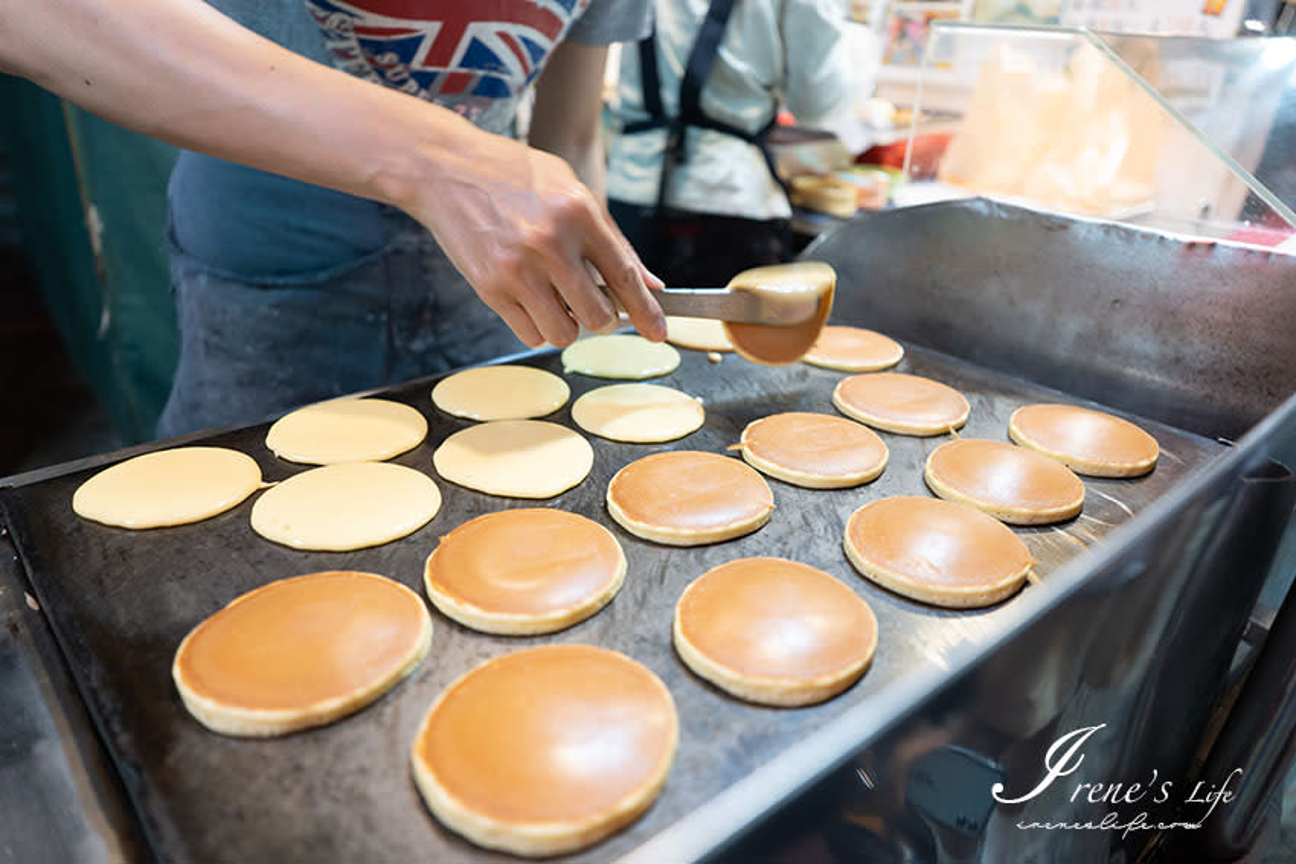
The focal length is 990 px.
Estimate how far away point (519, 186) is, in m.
0.496
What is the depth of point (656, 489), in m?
0.554
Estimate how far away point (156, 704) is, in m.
0.406
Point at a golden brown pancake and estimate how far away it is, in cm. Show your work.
Position in the image: (548, 748)
Endpoints: (417, 782), (676, 718)
Size in pixels = sqrt((676 - 417)^2 + (782 - 718)^2) = 267 px
True size: about 10.3 cm
Distance from the camera = focal length * true size / size in pixels = 990 * 10.3 / 267 = 38.2 cm
